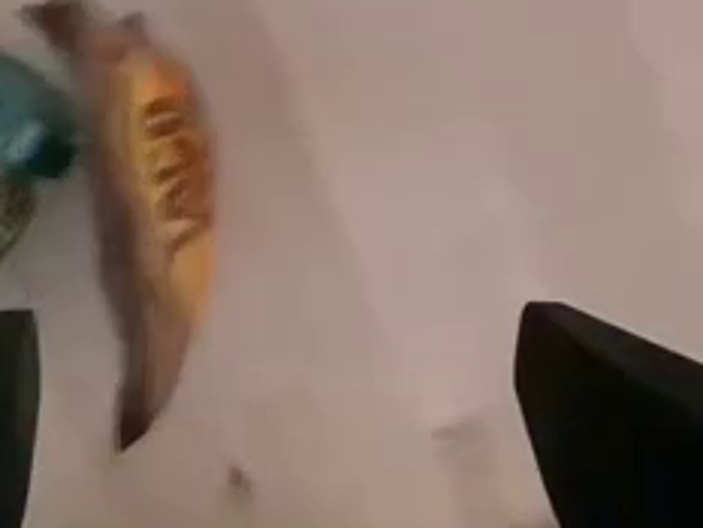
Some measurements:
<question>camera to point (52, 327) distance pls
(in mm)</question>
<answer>289 millimetres</answer>
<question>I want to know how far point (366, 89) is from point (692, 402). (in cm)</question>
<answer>20.6 centimetres</answer>
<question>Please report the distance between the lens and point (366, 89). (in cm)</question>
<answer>28.2 centimetres</answer>
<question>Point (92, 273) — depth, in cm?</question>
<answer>28.7 centimetres</answer>
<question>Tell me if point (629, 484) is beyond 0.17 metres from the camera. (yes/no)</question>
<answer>no</answer>
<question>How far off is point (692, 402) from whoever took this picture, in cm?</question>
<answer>8.6 centimetres</answer>
